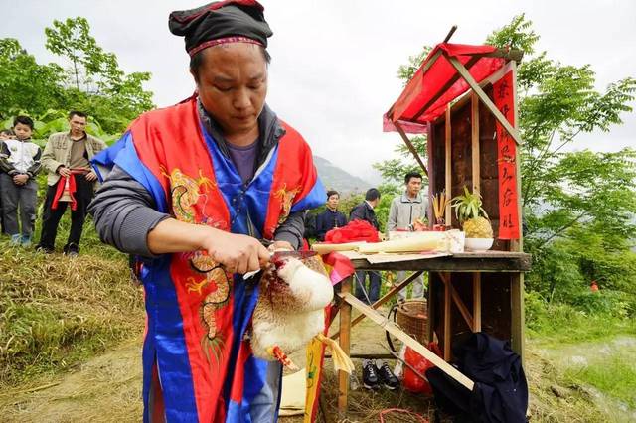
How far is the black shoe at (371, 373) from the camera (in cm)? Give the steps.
Edge pixels: (370, 360), (370, 389)
Physical size parallel to the image plane ≈ 31.1 cm
Size in the image = 389 - 360 = 29 px
Focal length ≈ 350 px
Distance = focal length · physical size / size in the image = 350 · 31.1 / 29 = 375.3 cm
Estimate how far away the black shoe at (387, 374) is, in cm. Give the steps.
Edge pixels: (379, 364), (396, 389)
Physical size parallel to the image plane ≈ 33.1 cm
Size in the image = √((396 - 379)² + (389 - 364)²) = 30 px
Distance = focal length · physical size / size in the image = 350 · 33.1 / 30 = 386.2 cm
